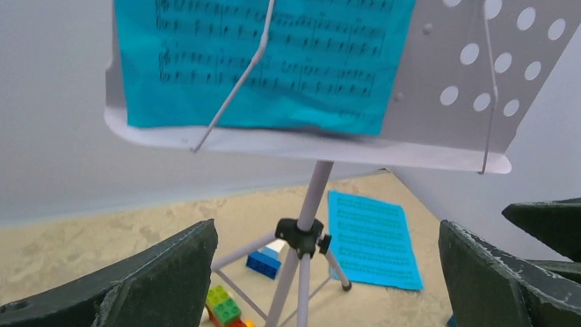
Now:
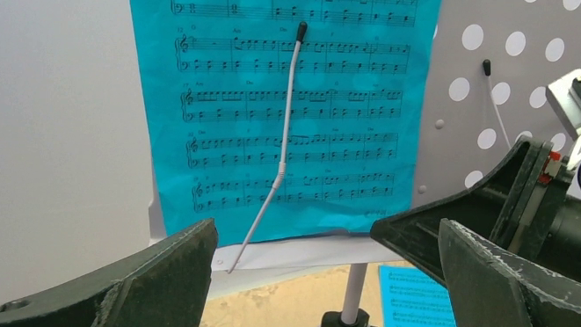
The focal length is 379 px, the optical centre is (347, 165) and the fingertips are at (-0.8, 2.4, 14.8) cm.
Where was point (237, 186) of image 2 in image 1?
[210, 61]
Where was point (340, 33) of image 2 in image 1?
out of view
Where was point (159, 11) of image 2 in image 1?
out of view
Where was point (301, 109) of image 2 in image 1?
out of view
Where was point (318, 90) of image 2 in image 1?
out of view
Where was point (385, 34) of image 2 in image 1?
out of view
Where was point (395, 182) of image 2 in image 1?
[375, 84]
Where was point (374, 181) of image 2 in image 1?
[354, 79]
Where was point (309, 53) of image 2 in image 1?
out of view
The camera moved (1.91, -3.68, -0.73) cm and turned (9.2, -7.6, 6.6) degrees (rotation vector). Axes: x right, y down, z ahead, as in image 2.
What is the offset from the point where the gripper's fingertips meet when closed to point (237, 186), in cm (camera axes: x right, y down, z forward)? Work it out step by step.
In image 1: (210, 61)
Lens distortion: small
Corrected for the turn = (210, 61) rotated by (-9.2, 7.6, -6.6) degrees = (261, 139)
Shift in y = 139 - 186 = -47 px
Pixels from centre = 139 - 165 = -26 px
Depth = (focal length × move down - pixels from centre × move ahead) / shift = (379 × (-3.68) - (-26) × (-0.73)) / (-47) = (-1394.72 - 18.98) / (-47) = -1413.7 / (-47) = 30.1 cm
Right of the camera = (x - centre x) × depth / focal length = (237 - 347) × 30.1 / 379 = -8.7 cm
Down from the camera = (y - centre y) × depth / focal length = (186 - 165) × 30.1 / 379 = 1.7 cm
From the fingertips = (right, down, depth) - fingertips = (-8.7, 1.7, 30.1) - (-0.8, 2.4, 14.8) = (-7.9, -0.7, 15.3) cm
Is that point where the fingertips would close? no
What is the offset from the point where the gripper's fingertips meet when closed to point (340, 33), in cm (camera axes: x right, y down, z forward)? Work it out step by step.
In image 1: out of view, so can't triangulate
Depth by eye ≈ 27.1 cm
Right of the camera = (x - centre x) × depth / focal length = (340 - 347) × 27.1 / 379 = -0.5 cm
Down from the camera = (y - centre y) × depth / focal length = (33 - 165) × 27.1 / 379 = -9.4 cm
From the fingertips = (right, down, depth) - fingertips = (-0.5, -9.4, 27.1) - (-0.8, 2.4, 14.8) = (0.3, -11.8, 12.3) cm
Is that point where the fingertips would close? no
